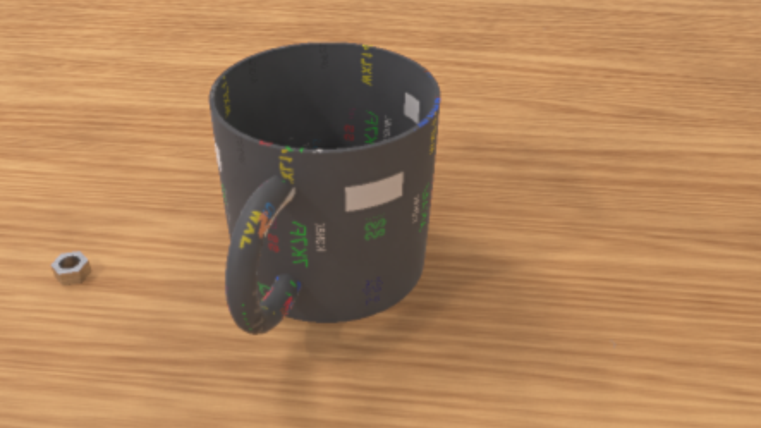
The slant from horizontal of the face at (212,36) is 0 deg.
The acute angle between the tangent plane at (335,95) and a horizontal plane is 90 deg.
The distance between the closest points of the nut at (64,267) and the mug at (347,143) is 6 cm.
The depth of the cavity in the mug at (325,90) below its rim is 7 cm.
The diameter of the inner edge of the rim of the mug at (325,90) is 8 cm.
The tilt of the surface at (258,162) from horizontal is 90 deg.
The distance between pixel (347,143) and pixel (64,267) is 13 cm.
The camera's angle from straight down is 53 deg.
